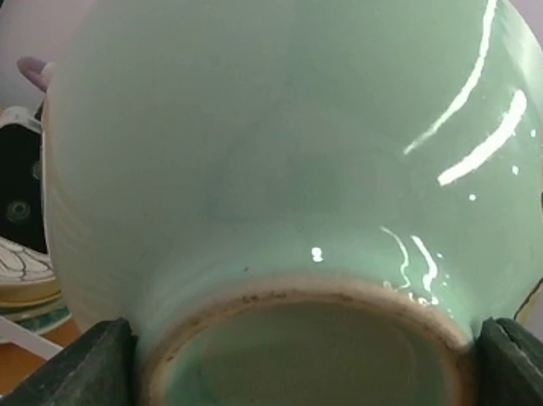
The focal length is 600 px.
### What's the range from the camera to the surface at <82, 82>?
Around 10.8 cm.

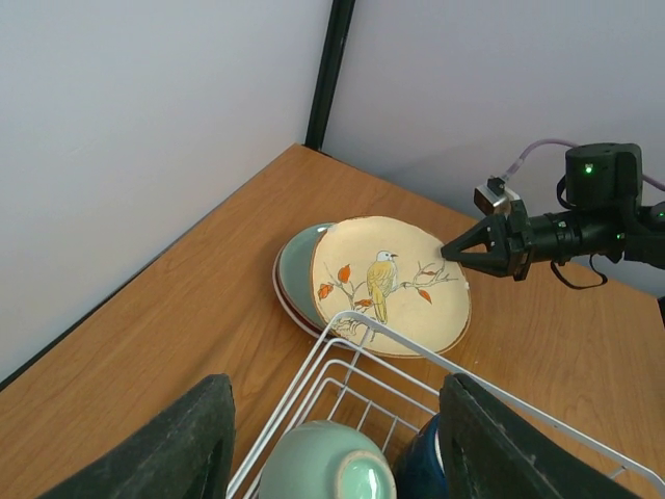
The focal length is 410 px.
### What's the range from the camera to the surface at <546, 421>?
Around 34.6 cm.

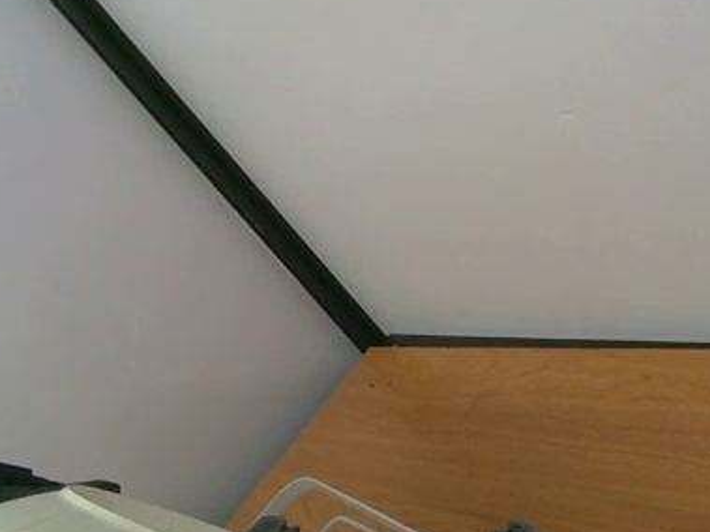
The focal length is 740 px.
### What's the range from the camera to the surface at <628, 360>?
Around 53.9 cm.

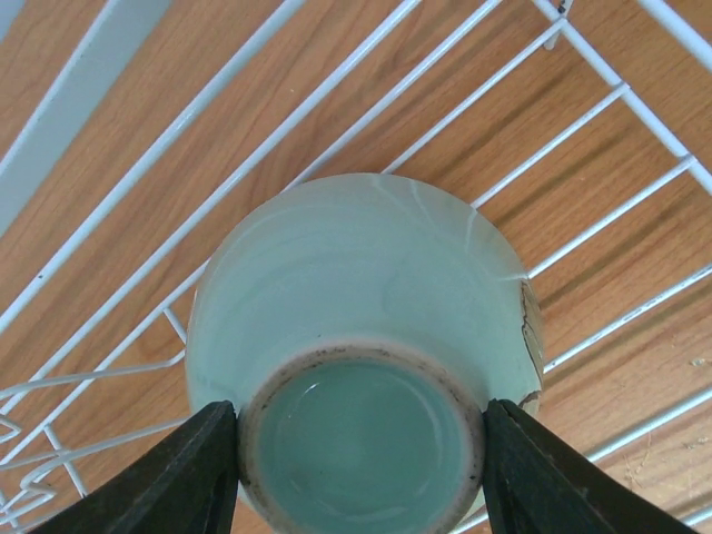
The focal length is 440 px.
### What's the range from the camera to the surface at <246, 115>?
Around 20.6 cm.

